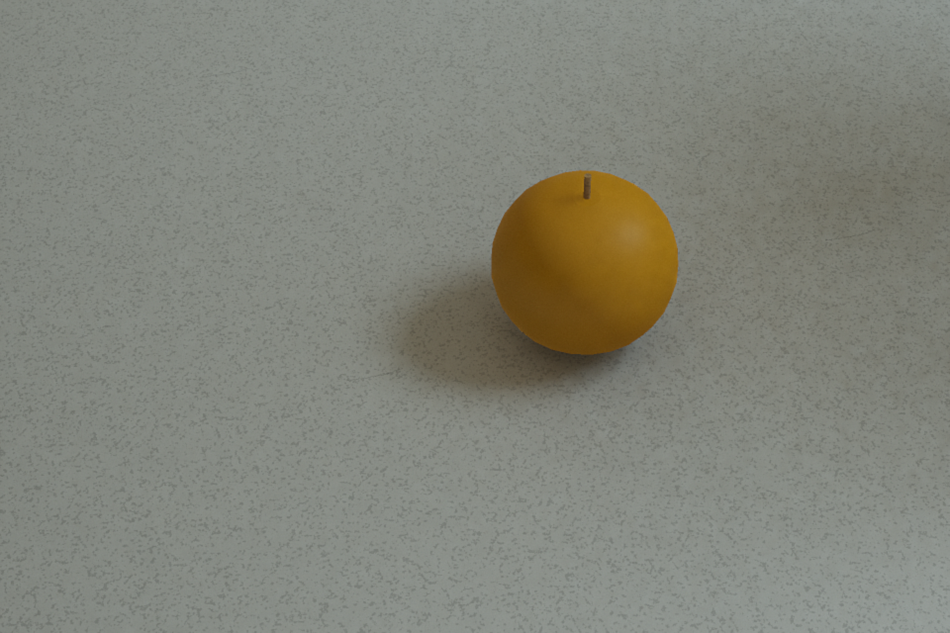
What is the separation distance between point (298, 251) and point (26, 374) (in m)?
0.119

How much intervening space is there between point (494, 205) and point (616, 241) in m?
0.115

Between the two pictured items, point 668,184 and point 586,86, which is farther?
point 586,86

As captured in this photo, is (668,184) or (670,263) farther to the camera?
(668,184)

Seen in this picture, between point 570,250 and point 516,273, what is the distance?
0.023 meters

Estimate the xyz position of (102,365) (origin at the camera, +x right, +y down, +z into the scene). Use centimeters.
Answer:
(-14.1, 1.9, 65.9)

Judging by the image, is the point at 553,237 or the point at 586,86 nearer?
the point at 553,237

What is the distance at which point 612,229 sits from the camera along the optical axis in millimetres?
617

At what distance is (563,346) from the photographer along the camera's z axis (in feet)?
2.083

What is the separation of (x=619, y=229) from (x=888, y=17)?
0.264m

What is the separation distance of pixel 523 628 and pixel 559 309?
117mm

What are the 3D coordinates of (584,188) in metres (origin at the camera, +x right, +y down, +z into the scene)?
(0.039, -0.046, 0.622)

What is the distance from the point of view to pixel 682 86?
30.58 inches

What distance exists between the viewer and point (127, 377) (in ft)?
2.145

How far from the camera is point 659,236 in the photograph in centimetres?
62.7

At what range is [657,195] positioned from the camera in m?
0.724

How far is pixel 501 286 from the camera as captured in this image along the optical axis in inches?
25.04

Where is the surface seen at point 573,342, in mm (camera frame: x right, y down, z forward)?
(36, 10, 631)

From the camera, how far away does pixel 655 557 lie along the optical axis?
590 millimetres

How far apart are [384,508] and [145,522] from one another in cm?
8.3

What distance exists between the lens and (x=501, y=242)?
24.99 inches

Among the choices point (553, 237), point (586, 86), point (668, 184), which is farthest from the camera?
point (586, 86)

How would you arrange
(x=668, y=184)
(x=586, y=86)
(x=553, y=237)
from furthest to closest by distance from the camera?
(x=586, y=86)
(x=668, y=184)
(x=553, y=237)
